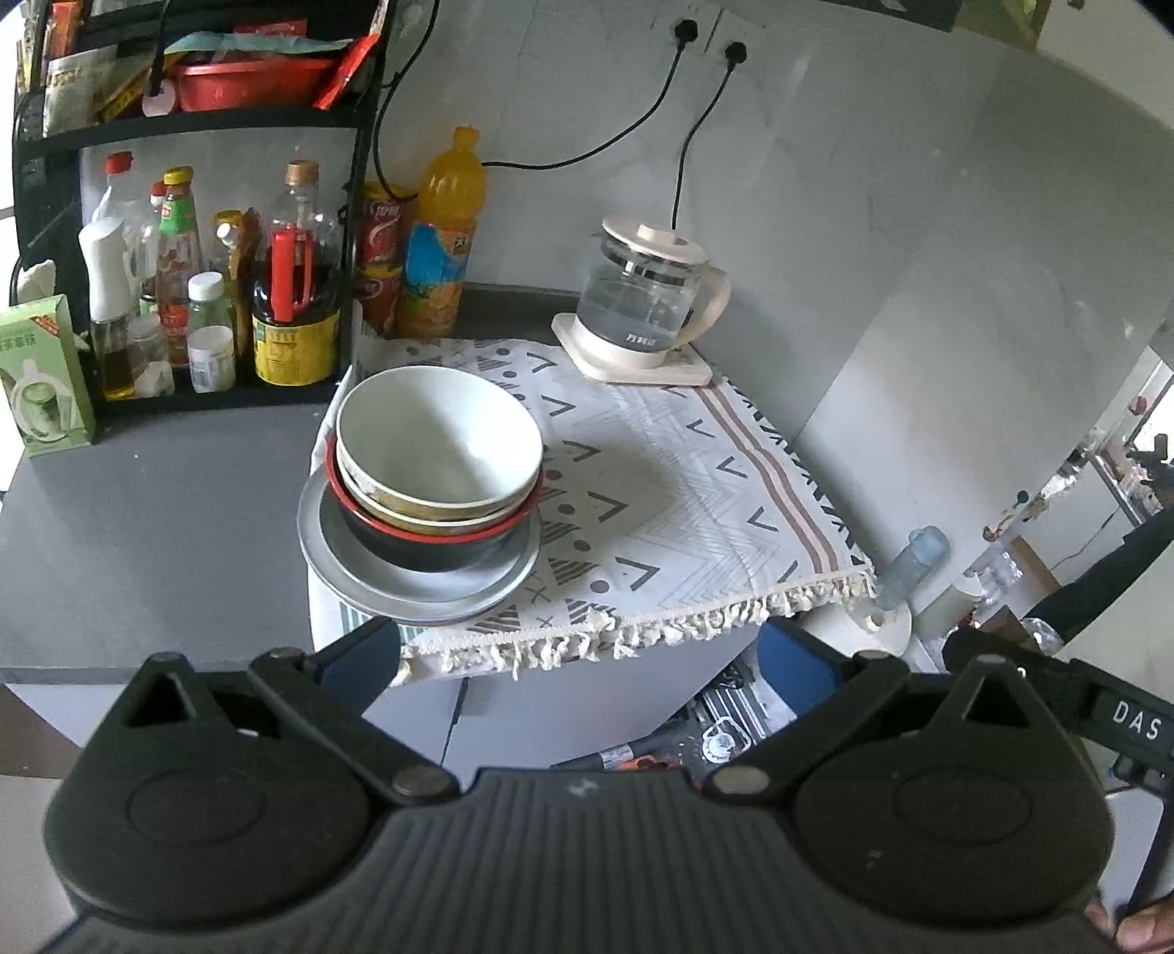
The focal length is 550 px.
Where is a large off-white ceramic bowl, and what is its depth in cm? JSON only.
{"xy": [430, 442], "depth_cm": 44.1}
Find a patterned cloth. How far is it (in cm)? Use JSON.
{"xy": [682, 518], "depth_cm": 58.8}
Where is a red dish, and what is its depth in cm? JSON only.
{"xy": [287, 81], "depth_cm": 33.6}
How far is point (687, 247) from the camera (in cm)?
67.0
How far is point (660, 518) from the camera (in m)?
0.577
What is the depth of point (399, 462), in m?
0.427
